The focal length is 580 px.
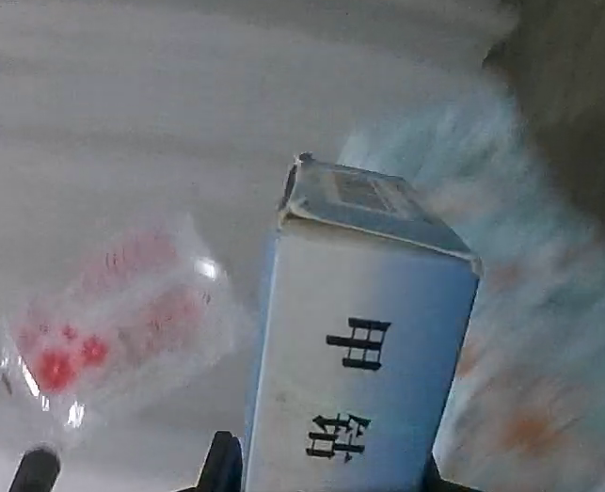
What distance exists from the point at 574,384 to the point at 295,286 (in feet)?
0.649

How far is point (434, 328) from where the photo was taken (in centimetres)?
8.3

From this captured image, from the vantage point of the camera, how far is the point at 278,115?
127.8cm

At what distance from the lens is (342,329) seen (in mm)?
83

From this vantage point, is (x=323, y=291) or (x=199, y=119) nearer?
(x=323, y=291)

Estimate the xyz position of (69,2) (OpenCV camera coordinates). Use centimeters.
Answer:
(-50.6, -54.3, 112.3)

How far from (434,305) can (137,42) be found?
124.8cm

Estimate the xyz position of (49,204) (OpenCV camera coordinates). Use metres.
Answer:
(-0.592, -0.107, 1.271)

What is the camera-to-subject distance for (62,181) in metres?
1.258

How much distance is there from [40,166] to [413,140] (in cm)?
99.2

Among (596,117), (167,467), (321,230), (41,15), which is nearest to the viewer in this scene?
(321,230)

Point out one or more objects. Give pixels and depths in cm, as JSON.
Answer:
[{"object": "blue-and-white medicine box", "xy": [349, 429], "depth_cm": 8.8}]

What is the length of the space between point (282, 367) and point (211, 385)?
1.465 metres

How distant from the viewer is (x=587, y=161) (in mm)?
899

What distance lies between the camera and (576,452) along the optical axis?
19.9cm

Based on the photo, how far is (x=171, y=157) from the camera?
1.279 metres

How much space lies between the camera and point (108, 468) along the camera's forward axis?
4.324ft

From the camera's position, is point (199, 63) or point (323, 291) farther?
point (199, 63)
